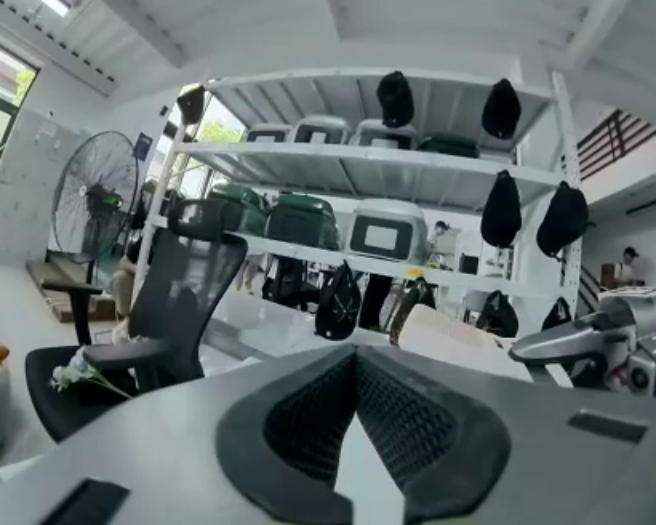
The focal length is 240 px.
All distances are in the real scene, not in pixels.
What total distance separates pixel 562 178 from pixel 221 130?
5.210 meters

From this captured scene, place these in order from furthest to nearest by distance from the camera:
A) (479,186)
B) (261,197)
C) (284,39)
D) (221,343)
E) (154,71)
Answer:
1. (154,71)
2. (284,39)
3. (261,197)
4. (221,343)
5. (479,186)

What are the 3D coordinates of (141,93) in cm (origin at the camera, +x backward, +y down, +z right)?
(-231.1, -210.2, -251.1)

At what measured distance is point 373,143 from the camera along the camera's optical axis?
0.969 meters

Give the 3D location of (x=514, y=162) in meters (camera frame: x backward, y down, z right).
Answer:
(-1.167, -0.597, 1.153)

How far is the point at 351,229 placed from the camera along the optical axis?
3.058 feet

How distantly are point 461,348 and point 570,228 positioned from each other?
74.9 centimetres

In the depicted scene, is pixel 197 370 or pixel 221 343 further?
pixel 221 343

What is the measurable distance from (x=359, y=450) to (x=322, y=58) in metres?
2.301

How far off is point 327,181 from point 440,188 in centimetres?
63.0

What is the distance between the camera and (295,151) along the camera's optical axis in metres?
0.927

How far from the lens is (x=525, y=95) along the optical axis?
685 millimetres

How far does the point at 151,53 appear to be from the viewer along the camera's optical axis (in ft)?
6.056

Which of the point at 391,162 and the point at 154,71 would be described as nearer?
the point at 391,162

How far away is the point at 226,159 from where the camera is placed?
1.240 m

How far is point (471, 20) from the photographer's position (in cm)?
104.9

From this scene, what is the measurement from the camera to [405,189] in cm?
119.7

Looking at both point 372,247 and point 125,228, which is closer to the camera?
point 372,247

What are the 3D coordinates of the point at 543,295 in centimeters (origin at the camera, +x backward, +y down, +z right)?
(-64.7, 13.4, 72.2)

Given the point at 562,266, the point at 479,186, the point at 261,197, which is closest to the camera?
the point at 562,266

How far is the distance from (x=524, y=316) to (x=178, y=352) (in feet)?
4.644

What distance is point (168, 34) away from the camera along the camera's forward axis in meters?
1.605

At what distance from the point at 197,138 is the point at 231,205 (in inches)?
180.70
